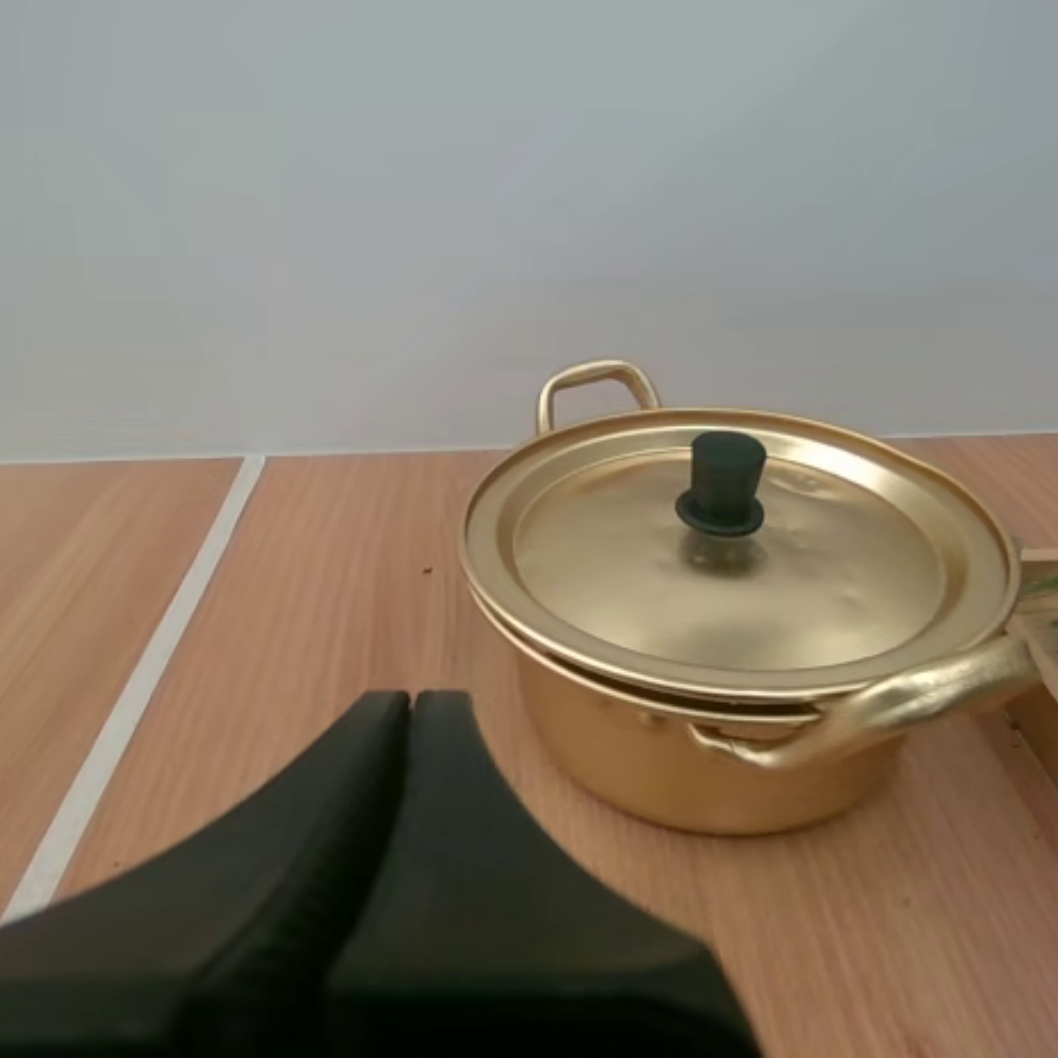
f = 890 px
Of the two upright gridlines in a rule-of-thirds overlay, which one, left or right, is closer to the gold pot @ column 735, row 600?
right
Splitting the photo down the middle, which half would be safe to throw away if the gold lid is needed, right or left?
left
